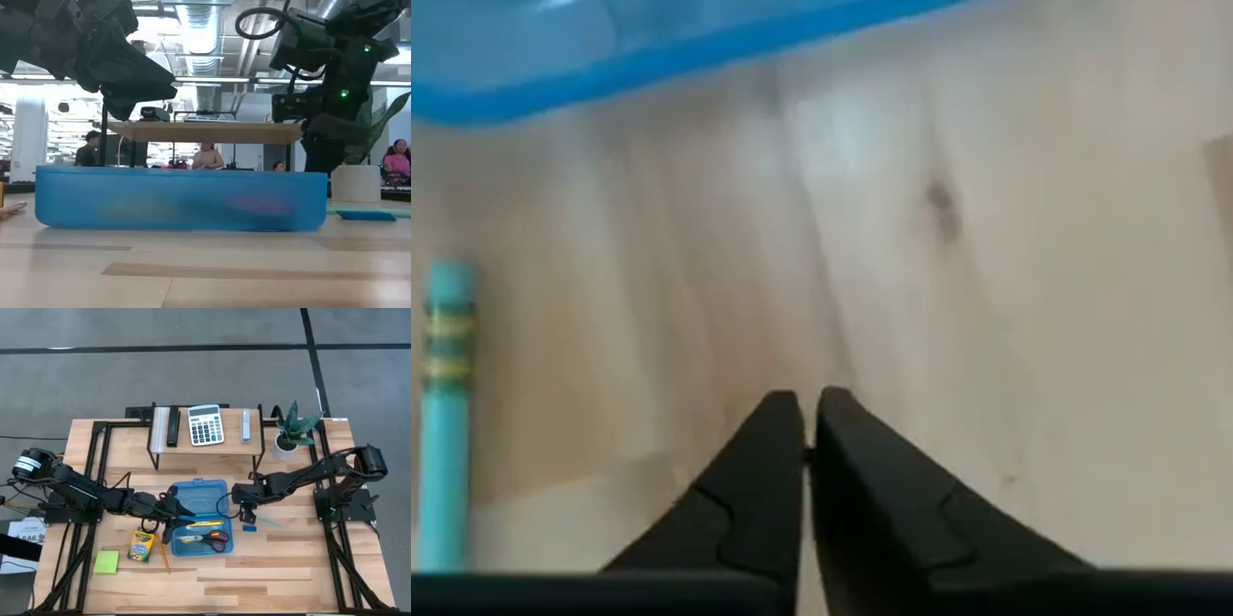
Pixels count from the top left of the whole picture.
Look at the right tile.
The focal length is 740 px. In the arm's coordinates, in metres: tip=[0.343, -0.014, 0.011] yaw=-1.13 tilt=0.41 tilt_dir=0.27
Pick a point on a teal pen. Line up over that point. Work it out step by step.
Teal pen: at (446, 408)
Where the gripper would land: (786, 408)
Offset right in the picture ≈ -0.055 m
Offset up in the picture ≈ 0.001 m
Picture right, in the arm's axes = (cos(yaw), sin(yaw)) = (cos(-1.13), sin(-1.13)) = (0.427, -0.904)
Picture up, in the arm's axes = (-sin(yaw), cos(yaw)) = (0.904, 0.427)
Move = offset right × picture right + offset up × picture up = -0.055 × (0.427, -0.904) + 0.001 × (0.904, 0.427) = (-0.023, 0.050) m
New position = tip + move = (0.343, -0.014) + (-0.023, 0.050) = (0.320, 0.036) m
Distance to move = √((-0.023)² + 0.050²) = 0.055 m
Lined up before moving (within 0.02 m)? 0.055 ≥ 0.02, so no
